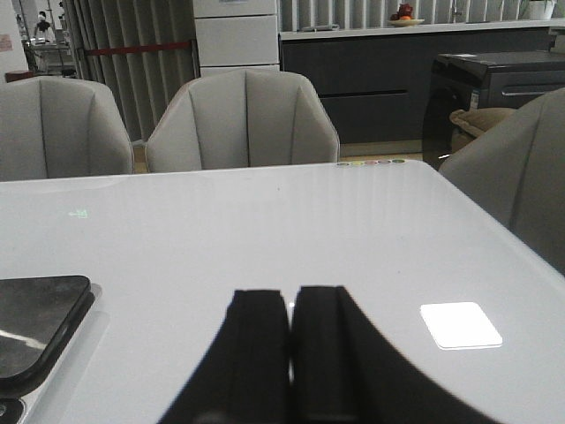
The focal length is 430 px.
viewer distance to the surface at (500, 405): 32.2 cm
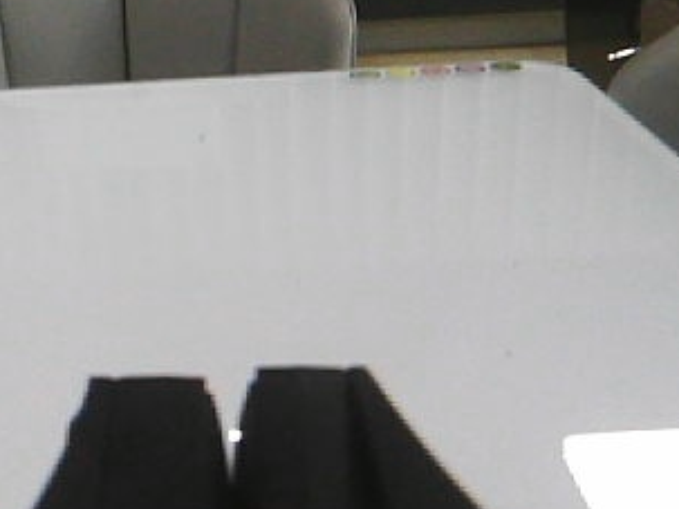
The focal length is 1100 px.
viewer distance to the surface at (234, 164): 70.7 cm
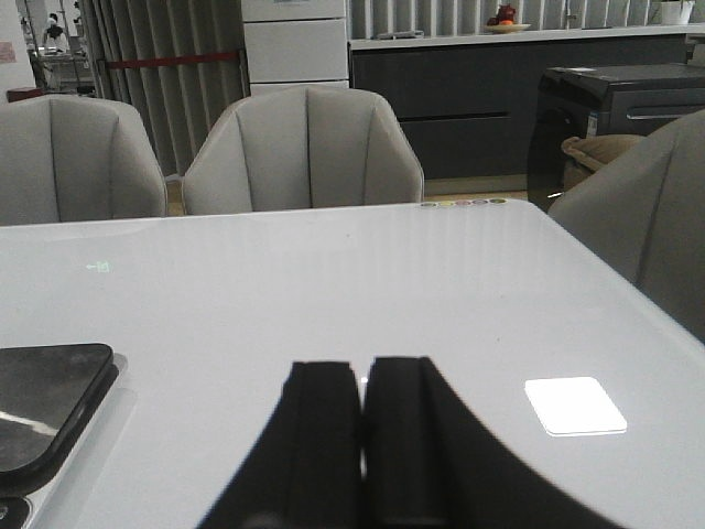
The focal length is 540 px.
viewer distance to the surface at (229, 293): 60.5 cm
